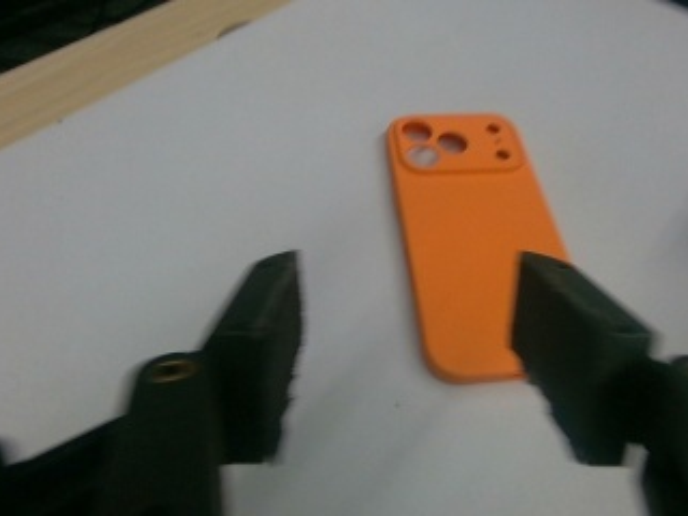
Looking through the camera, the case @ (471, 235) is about 21.7 centimetres away.
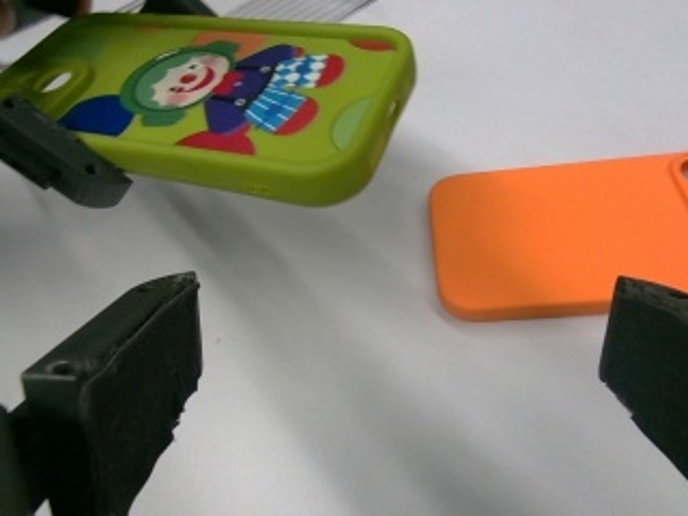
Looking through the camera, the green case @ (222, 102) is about 14.8 centimetres away.
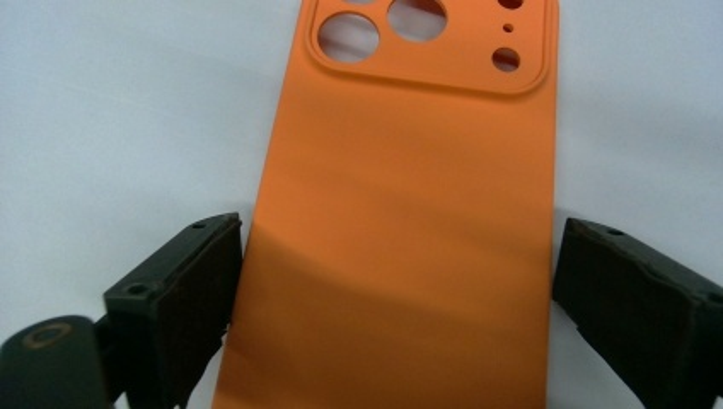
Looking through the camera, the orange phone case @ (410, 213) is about 8.2 centimetres away.
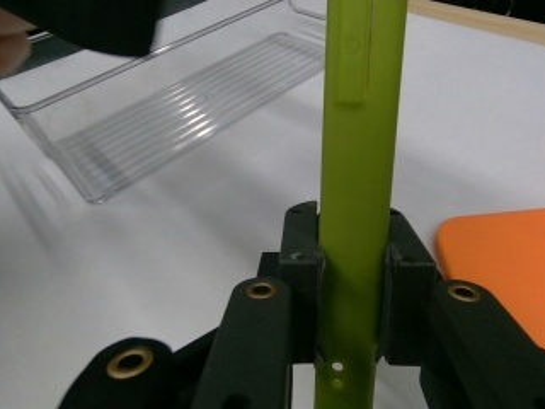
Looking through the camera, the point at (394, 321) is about 7.3 centimetres away.
